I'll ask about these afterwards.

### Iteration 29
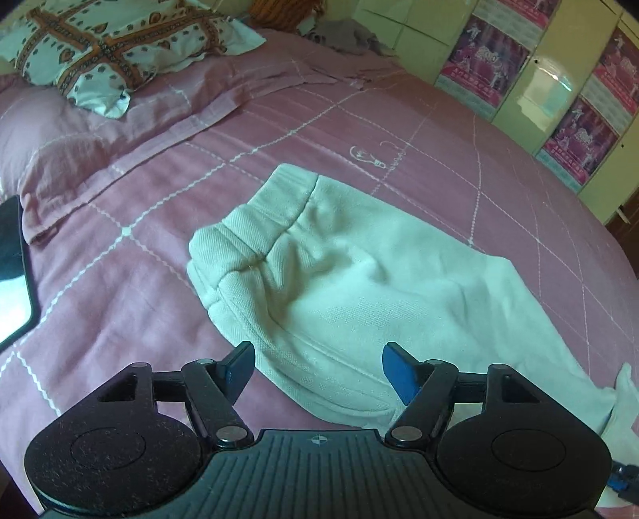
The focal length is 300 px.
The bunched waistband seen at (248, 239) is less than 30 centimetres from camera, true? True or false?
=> True
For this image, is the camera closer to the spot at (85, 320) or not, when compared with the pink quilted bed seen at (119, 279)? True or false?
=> True
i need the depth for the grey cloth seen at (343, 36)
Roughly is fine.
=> Estimated at 78 centimetres.
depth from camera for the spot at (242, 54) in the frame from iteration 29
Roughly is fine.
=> 42 centimetres from the camera.

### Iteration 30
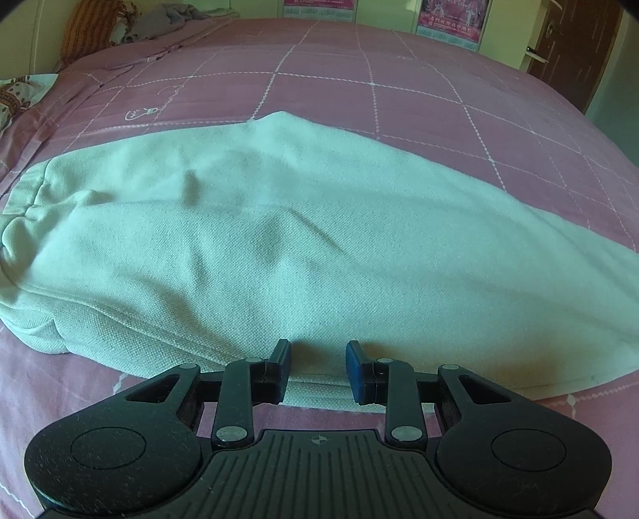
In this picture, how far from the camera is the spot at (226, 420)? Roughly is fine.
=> The depth is 7 centimetres.
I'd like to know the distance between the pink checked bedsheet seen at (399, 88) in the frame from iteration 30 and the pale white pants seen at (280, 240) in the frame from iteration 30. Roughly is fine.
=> My estimate is 37 centimetres.
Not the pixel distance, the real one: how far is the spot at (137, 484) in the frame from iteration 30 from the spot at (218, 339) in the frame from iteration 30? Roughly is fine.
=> roughly 12 centimetres
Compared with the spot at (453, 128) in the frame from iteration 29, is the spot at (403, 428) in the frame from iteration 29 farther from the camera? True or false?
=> False
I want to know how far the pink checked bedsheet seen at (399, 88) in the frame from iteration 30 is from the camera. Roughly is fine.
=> 39 centimetres, roughly.
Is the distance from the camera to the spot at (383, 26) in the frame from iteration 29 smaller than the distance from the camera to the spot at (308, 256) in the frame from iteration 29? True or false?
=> False
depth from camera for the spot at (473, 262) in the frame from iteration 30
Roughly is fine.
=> Estimated at 20 centimetres.
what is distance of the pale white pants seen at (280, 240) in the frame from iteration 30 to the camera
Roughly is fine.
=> 19 centimetres, roughly.
